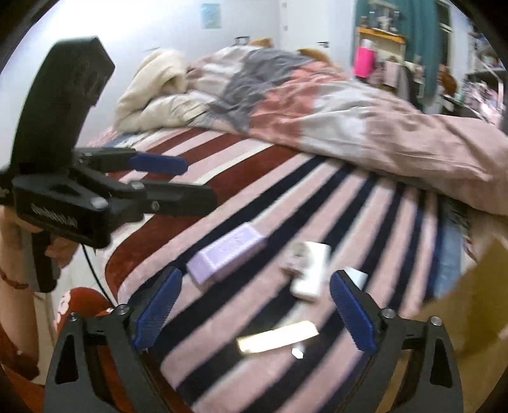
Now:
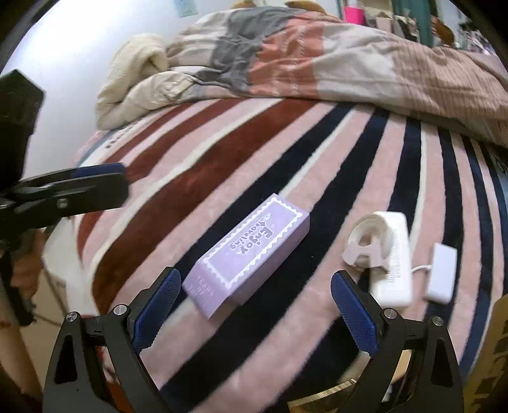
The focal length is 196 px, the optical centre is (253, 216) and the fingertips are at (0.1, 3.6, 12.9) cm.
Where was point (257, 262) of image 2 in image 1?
[232, 258]
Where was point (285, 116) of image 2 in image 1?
[270, 162]
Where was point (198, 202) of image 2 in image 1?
[199, 217]
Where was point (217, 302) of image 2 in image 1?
[206, 276]
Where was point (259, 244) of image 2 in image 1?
[234, 248]
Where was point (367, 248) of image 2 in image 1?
[296, 261]
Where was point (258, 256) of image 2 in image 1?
[233, 254]
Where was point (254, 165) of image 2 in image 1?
[240, 199]
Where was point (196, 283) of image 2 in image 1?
[194, 264]
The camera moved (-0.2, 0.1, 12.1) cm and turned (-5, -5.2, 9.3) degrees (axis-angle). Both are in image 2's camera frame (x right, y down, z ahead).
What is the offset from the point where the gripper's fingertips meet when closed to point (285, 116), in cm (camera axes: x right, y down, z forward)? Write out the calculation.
In image 1: (270, 162)
Lens distortion: too large to triangulate
Depth ~ 29.4 cm
Right of the camera ~ 5.5 cm
Down from the camera ~ -16.8 cm
Offset = (right, down, depth) - fingertips = (5.5, -16.8, 29.4) - (0.1, 3.6, 12.9) = (5.4, -20.4, 16.5) cm
Between the fingers? no
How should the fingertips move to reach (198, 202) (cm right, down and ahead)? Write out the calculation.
In image 1: (199, 217)
Lens distortion: small
Corrected for the turn = (199, 217) rotated by (5, 5.2, -9.3) degrees = (217, 207)
Shift in x = 217 - 198 = 19 px
Pixels from centre = 217 - 253 = -36 px
Depth = (focal length * move right - pixels from centre * move ahead) / shift = (196 * (-0.2) - (-36) * 12.1) / 19 = (-39.2 - (-435.6)) / 19 = 396.4 / 19 = 20.9 cm
Right of the camera ~ -6.0 cm
Down from the camera ~ -1.6 cm
Offset = (right, down, depth) - fingertips = (-6.0, -1.6, 20.9) - (0.1, 3.6, 12.9) = (-6.1, -5.2, 8.0) cm
Between the fingers? no
